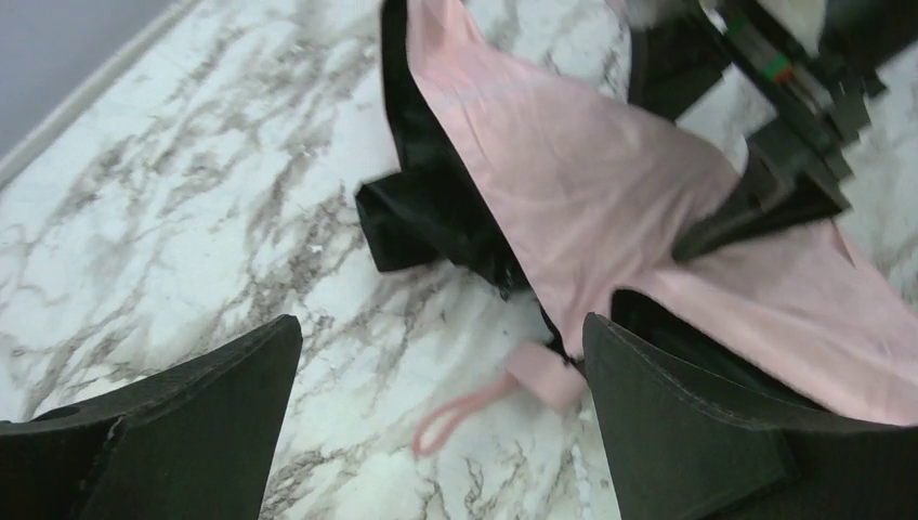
Operator: To get my fingers lined up with the pink cloth @ (594, 178), which way and how far do I move sideways in millimetres?
Robot: 76 mm to the right to line up with the pink cloth @ (594, 178).
Operator: Work out how far the pink cloth @ (594, 178) is from the camera's viewpoint. Use millimetres.
Robot: Roughly 244 mm.
